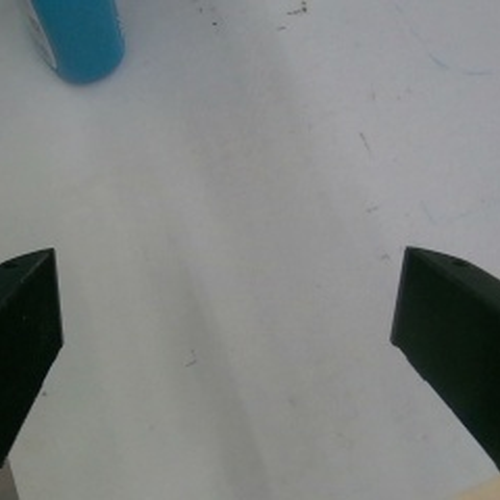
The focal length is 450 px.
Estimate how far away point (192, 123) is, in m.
0.261
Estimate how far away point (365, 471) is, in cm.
21.6
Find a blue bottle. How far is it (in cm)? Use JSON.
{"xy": [76, 26], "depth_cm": 22.0}
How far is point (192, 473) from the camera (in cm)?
21.6
